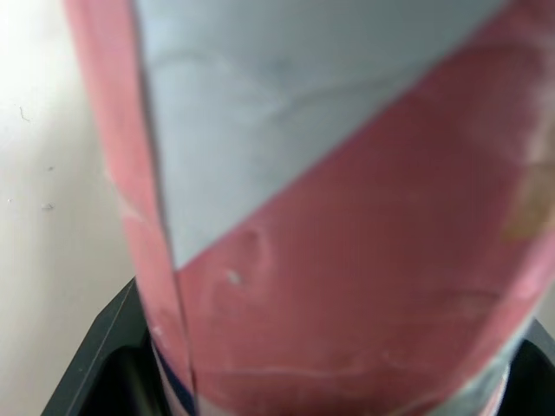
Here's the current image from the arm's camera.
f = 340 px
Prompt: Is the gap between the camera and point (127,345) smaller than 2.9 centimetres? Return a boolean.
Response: false

